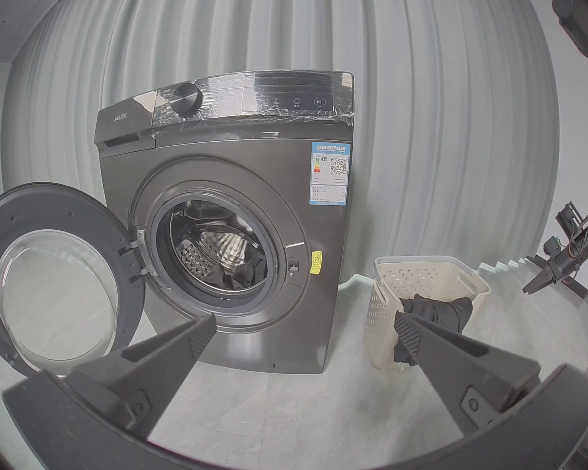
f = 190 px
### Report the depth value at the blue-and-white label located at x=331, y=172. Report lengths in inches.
12 inches

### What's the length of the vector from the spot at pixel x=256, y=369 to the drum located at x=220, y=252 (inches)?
18 inches

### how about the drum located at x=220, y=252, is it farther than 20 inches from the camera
yes

